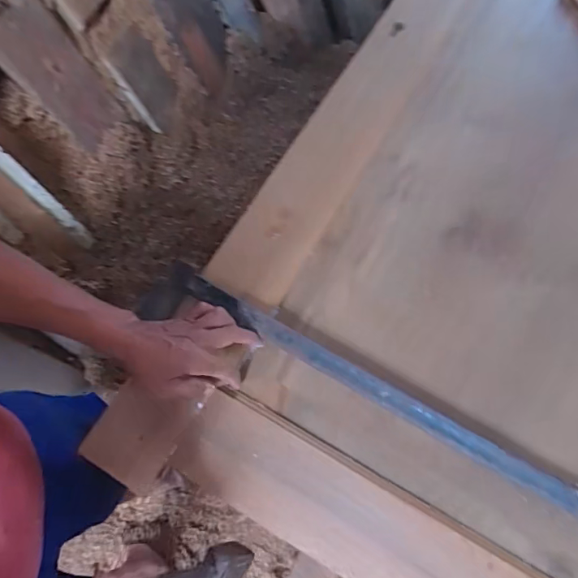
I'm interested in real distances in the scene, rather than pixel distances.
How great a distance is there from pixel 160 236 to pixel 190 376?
48.5 cm

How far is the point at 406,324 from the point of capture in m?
0.62

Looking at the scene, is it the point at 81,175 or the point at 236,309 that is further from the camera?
the point at 81,175

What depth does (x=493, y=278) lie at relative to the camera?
2.047ft

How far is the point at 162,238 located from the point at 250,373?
1.500ft

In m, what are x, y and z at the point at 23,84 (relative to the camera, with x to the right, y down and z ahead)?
(-0.391, -0.305, 0.756)

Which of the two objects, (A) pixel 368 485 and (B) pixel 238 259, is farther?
(B) pixel 238 259

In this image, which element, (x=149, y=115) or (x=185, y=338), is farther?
(x=149, y=115)

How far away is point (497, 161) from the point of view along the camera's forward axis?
2.184 ft

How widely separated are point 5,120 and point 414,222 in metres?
0.64

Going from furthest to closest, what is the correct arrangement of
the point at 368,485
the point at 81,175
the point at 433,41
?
the point at 81,175, the point at 433,41, the point at 368,485

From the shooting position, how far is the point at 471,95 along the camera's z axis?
0.73 meters

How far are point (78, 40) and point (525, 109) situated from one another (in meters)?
0.70

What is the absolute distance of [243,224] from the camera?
0.68 meters

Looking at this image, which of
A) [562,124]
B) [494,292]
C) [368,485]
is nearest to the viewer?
[368,485]

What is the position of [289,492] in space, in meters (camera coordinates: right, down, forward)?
(0.003, 0.252, 0.556)

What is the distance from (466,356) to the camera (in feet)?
1.94

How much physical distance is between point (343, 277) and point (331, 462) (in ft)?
0.83

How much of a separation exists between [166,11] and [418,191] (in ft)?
1.78

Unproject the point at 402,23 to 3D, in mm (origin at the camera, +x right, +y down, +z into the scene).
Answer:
(200, -457, 795)

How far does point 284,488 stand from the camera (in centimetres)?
55.8

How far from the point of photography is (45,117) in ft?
2.63

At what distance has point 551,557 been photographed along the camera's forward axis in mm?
503
